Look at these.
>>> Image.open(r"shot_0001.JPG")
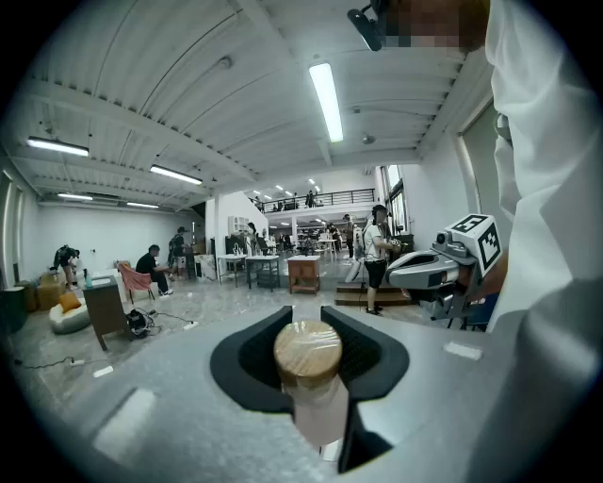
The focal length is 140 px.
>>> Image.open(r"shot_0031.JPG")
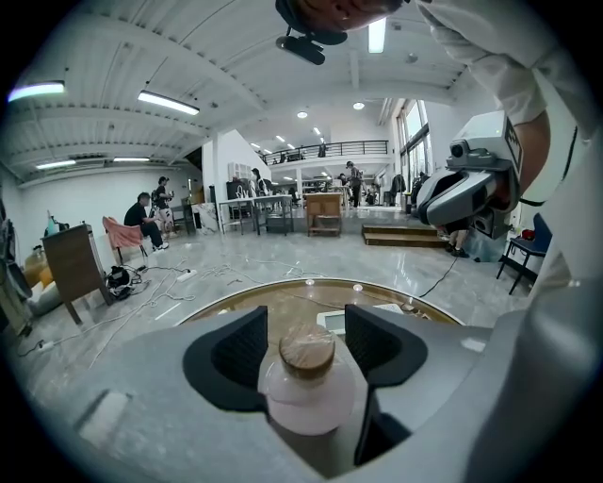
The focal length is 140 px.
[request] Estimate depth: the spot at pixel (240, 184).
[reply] 327 centimetres
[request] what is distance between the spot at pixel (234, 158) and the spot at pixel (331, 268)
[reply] 506 centimetres
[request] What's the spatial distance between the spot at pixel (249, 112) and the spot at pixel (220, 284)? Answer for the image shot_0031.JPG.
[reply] 353 centimetres
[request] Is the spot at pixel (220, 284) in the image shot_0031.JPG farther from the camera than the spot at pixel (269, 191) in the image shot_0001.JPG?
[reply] no
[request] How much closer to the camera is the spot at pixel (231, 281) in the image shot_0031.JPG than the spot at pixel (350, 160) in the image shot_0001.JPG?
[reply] 145 centimetres
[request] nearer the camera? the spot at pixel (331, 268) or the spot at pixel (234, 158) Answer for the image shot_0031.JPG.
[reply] the spot at pixel (331, 268)
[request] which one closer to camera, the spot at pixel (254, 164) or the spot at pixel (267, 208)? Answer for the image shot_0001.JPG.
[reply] the spot at pixel (254, 164)
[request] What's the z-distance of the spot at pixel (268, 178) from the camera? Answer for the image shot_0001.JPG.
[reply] 335 centimetres
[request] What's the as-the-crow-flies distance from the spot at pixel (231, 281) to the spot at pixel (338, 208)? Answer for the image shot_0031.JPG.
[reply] 191 centimetres
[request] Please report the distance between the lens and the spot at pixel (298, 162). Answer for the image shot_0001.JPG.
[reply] 303 centimetres
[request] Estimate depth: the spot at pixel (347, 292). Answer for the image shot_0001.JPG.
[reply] 252 centimetres
